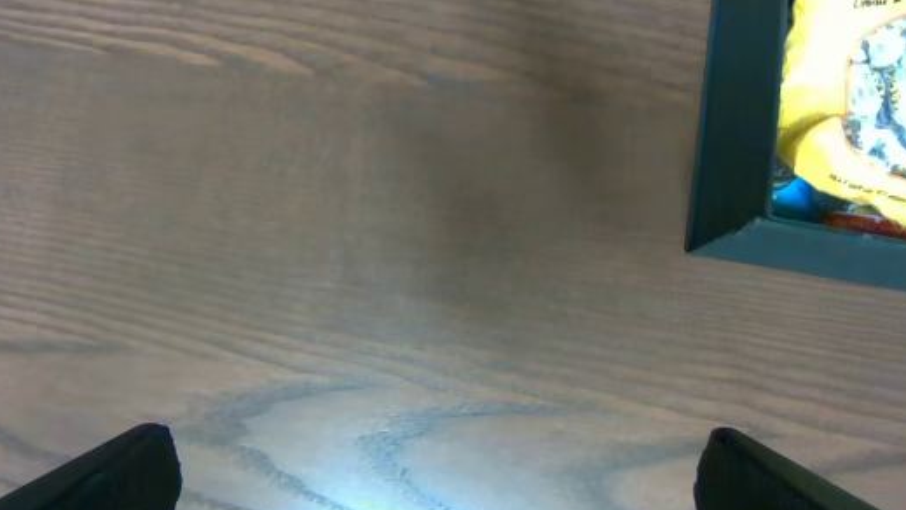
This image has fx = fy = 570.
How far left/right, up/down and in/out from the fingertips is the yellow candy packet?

Right by 21.1 centimetres; up by 4.1 centimetres; forward by 20.6 centimetres

